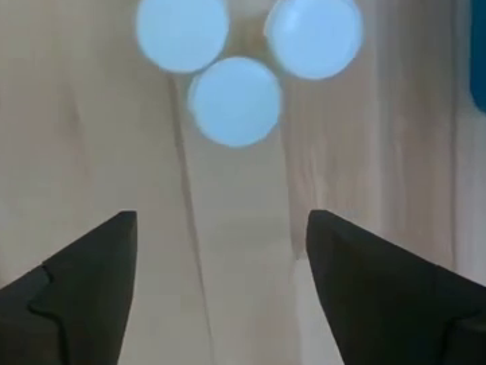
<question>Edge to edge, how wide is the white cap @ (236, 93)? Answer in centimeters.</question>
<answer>approximately 2.7 cm</answer>
